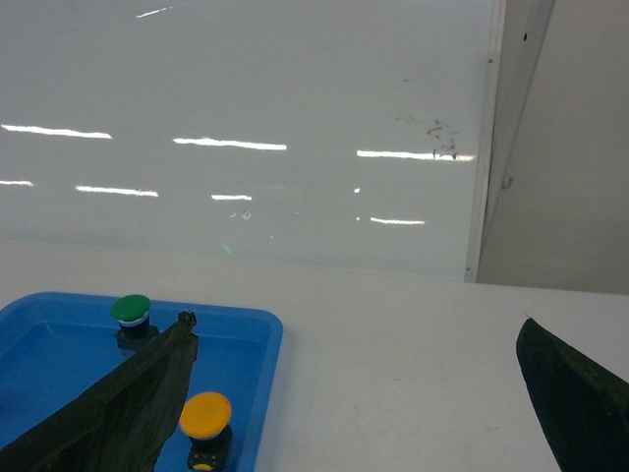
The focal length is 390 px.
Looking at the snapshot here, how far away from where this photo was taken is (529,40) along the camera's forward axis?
508mm

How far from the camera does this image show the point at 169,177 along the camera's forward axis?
2.064 feet

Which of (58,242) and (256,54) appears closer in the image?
(256,54)

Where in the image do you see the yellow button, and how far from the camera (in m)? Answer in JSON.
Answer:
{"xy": [204, 416], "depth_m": 0.300}

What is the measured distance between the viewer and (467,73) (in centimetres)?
58.2

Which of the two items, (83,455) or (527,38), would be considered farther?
(527,38)

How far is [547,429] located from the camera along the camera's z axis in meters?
0.090

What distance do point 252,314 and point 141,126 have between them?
1.203 ft

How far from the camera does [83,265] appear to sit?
0.602 metres

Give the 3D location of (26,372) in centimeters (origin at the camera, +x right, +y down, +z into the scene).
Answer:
(-30.9, 12.9, 41.9)

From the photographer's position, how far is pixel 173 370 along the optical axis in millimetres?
87

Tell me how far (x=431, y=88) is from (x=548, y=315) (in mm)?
364

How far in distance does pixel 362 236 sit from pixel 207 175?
0.261m

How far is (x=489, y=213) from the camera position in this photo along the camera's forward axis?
2.005 feet

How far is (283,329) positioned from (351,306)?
0.102m

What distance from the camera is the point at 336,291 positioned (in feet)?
1.870

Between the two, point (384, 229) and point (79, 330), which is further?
point (384, 229)

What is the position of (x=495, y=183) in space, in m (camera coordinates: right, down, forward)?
(0.264, -0.099, 0.597)
